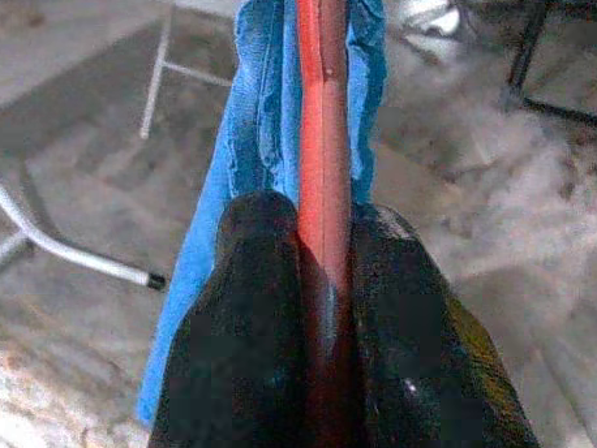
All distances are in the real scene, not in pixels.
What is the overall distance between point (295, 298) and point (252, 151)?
0.209 ft

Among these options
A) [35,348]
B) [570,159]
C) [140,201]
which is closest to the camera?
[35,348]

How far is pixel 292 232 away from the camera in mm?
81

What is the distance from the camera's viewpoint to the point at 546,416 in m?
0.84

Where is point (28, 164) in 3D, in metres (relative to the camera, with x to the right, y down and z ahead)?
(-0.627, -0.137, 1.180)

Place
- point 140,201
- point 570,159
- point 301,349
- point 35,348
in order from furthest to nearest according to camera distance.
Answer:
point 570,159 → point 140,201 → point 35,348 → point 301,349

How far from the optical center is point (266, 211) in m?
0.08

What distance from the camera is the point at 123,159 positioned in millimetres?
1205

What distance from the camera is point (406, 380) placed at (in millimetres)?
58

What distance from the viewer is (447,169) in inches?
49.64

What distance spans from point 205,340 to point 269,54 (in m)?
0.08

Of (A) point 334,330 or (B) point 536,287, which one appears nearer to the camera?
(A) point 334,330

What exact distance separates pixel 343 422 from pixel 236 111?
7.6 cm

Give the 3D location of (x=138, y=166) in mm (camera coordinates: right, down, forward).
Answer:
(-370, -134, 1192)

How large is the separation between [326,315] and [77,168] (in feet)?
4.01

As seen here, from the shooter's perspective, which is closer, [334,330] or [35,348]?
[334,330]

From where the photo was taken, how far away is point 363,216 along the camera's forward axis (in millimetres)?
88

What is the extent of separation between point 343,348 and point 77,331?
0.91m

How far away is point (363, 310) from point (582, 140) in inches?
59.97

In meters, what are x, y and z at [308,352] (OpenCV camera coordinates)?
(0.001, 0.017, 0.073)

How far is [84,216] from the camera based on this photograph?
3.502 feet

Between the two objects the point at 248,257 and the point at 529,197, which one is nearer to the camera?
the point at 248,257

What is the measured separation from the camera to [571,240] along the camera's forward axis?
1.11 meters
